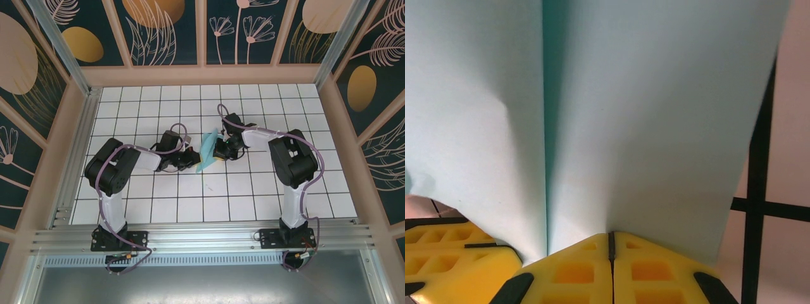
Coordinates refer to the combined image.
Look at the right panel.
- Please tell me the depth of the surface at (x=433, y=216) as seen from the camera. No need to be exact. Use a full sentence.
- The surface at (x=433, y=216) appears at a camera distance of 0.19 meters.
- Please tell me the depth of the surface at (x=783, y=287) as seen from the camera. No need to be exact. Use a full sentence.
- The surface at (x=783, y=287) appears at a camera distance of 0.07 meters.
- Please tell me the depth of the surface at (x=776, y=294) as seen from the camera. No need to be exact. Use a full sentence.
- The surface at (x=776, y=294) appears at a camera distance of 0.07 meters.
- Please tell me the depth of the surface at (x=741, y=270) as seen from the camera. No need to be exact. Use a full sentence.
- The surface at (x=741, y=270) appears at a camera distance of 0.07 meters.
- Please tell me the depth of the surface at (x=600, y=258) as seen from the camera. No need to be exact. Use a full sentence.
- The surface at (x=600, y=258) appears at a camera distance of 0.07 meters.
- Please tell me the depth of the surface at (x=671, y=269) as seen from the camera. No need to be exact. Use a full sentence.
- The surface at (x=671, y=269) appears at a camera distance of 0.07 meters.
